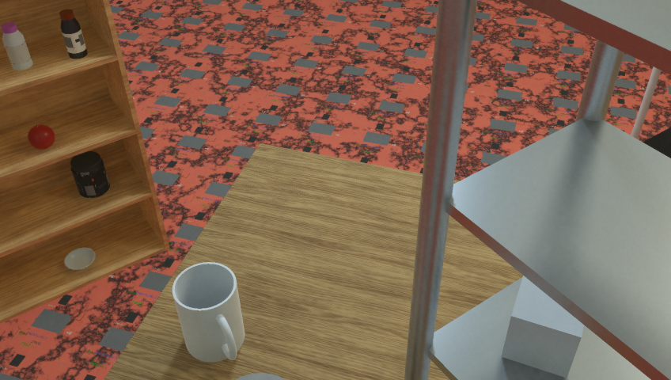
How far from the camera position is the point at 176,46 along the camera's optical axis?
9.784 feet

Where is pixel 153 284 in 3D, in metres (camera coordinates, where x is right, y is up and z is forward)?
(-0.517, -0.269, 1.950)

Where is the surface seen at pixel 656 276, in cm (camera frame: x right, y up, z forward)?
(18.2, -4.9, 38.9)

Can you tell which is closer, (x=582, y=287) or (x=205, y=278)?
(x=582, y=287)

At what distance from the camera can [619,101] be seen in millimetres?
2613

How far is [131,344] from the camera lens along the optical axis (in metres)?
0.944

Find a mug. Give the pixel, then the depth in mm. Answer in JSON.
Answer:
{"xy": [210, 321], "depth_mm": 866}

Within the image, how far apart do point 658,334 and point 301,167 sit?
0.911 metres

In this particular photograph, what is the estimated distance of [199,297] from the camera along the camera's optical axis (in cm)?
94.5

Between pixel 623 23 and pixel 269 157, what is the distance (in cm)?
99.7

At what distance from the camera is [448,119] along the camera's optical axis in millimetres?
395

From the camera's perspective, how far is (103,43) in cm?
166.3

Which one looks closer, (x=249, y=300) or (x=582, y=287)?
(x=582, y=287)

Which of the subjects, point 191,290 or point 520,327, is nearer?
point 520,327

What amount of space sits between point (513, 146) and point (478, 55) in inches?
24.63

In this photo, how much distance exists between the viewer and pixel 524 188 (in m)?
0.448

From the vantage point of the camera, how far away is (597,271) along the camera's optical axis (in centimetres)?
39.2

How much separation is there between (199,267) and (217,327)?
0.085 m
